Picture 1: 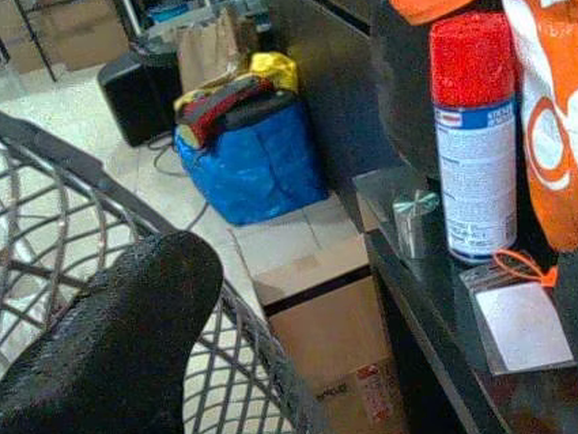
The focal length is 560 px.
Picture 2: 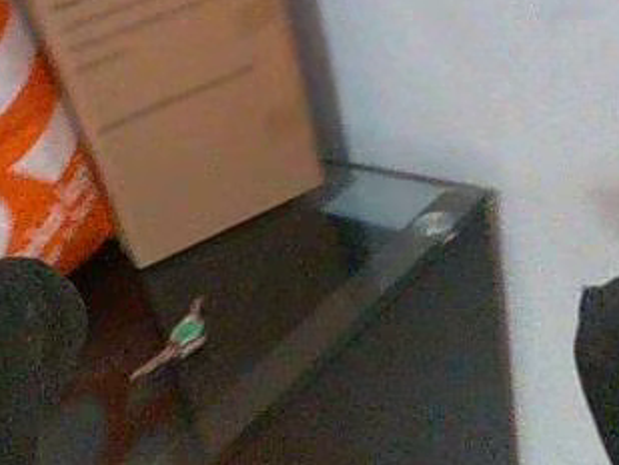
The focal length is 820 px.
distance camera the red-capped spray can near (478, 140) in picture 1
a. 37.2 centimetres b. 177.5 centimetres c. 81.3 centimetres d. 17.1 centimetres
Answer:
a. 37.2 centimetres
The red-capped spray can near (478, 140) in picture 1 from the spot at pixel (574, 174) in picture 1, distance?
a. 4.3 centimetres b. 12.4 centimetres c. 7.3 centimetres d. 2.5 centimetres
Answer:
c. 7.3 centimetres
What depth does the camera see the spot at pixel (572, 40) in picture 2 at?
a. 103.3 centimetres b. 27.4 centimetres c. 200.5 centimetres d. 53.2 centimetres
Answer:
d. 53.2 centimetres
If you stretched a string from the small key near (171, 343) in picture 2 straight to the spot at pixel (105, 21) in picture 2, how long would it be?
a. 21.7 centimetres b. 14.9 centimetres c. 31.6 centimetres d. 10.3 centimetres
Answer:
a. 21.7 centimetres
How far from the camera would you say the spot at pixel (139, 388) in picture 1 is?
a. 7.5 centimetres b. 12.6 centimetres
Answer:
a. 7.5 centimetres
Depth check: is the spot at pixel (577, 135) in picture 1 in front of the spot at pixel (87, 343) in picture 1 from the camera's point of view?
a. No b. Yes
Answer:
a. No
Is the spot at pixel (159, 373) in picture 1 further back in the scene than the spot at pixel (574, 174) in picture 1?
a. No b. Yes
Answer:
a. No
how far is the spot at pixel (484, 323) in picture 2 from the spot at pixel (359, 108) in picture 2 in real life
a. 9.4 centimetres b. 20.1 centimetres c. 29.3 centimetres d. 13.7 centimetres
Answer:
b. 20.1 centimetres
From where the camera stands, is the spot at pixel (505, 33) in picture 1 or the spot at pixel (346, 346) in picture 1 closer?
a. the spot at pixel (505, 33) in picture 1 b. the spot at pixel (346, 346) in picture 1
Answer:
a. the spot at pixel (505, 33) in picture 1
